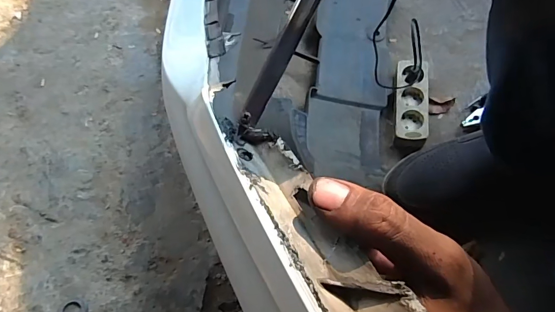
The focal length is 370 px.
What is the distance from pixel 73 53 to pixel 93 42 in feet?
0.144

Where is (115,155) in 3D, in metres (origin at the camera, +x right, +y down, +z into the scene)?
(-0.283, -0.001, 0.651)

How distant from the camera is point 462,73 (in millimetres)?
681

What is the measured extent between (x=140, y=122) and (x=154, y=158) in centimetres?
7.9

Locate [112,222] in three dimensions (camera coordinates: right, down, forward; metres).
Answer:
(-0.273, 0.111, 0.615)

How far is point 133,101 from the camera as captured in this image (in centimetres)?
68.7

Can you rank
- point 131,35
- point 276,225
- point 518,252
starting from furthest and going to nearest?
point 131,35
point 518,252
point 276,225

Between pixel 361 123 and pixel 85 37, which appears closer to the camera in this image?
pixel 361 123

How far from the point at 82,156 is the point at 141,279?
24.7cm

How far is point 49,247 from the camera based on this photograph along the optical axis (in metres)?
0.607

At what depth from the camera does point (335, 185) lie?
0.165 metres

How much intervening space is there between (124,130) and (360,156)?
0.423 meters

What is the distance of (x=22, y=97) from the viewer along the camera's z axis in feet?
2.331

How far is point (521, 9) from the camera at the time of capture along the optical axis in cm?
22.8

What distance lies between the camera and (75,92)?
70.3 cm

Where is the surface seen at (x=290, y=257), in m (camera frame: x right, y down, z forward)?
(0.006, 0.042, 0.152)

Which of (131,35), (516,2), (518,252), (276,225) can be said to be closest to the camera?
(276,225)

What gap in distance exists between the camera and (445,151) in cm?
58.0

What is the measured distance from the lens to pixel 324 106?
0.647m

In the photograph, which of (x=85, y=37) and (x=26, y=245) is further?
(x=85, y=37)

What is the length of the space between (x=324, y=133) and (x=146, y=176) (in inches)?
12.25

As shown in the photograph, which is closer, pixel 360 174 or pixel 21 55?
pixel 360 174

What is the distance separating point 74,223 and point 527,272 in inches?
28.15
